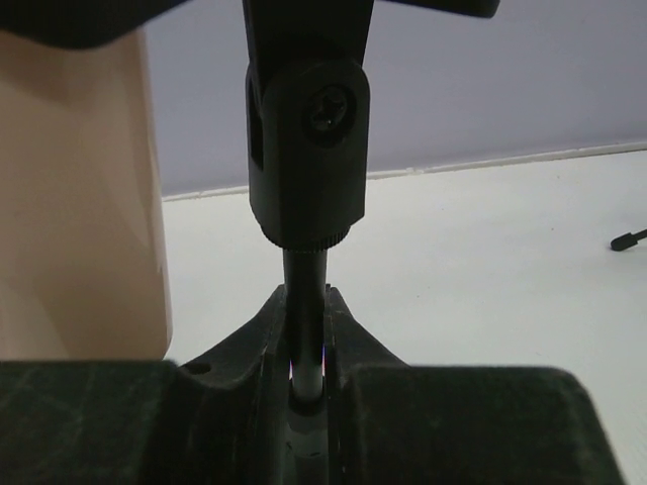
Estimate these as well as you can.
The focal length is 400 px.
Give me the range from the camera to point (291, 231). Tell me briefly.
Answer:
Approximately 9.1 cm.
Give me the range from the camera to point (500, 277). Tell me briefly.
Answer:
Approximately 39.2 cm.
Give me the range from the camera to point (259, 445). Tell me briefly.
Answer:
Approximately 7.0 cm.
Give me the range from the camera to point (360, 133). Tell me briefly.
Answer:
Approximately 8.5 cm.
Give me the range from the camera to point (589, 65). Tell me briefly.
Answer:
Approximately 48.0 cm.
